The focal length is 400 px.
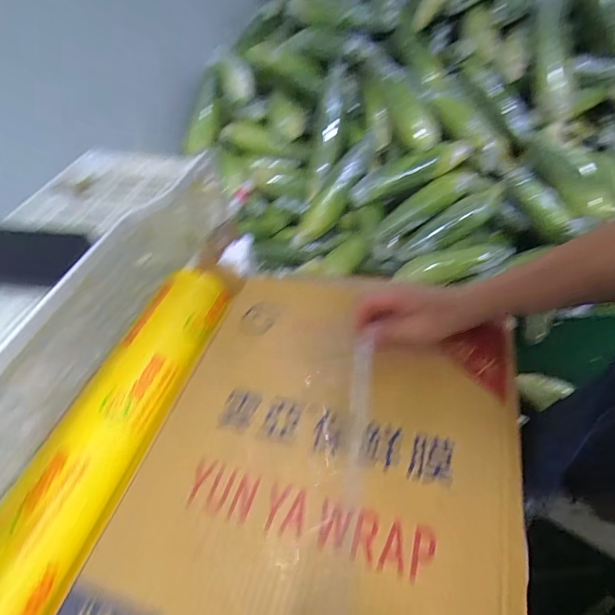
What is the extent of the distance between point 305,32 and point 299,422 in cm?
88.5

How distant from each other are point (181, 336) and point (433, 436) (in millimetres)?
312

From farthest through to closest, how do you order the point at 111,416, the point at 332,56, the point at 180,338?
the point at 332,56
the point at 180,338
the point at 111,416

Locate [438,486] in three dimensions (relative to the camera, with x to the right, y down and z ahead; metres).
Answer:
(0.110, 0.151, 0.341)

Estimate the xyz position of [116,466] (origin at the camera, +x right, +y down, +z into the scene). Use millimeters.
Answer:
(-193, 160, 407)

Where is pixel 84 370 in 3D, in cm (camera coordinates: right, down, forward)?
(-28.9, 8.1, 52.3)

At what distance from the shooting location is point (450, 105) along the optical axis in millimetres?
813

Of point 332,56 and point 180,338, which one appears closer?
point 180,338

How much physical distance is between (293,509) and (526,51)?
0.93 meters

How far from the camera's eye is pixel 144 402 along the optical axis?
44.6 cm

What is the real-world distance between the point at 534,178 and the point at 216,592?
794mm

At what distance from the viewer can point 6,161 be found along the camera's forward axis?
1515 mm

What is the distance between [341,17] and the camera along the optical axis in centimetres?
90.0

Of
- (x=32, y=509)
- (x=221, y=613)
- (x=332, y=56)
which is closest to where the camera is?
(x=221, y=613)

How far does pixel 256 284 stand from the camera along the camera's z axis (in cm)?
52.6

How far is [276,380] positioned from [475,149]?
0.66 metres

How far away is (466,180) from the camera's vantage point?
32.15 inches

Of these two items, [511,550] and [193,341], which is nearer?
[511,550]

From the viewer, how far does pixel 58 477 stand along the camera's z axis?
380mm

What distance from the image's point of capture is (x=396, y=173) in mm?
797

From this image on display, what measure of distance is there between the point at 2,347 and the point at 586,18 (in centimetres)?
111.3

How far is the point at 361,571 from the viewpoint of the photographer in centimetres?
31.0

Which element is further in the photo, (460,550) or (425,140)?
(425,140)
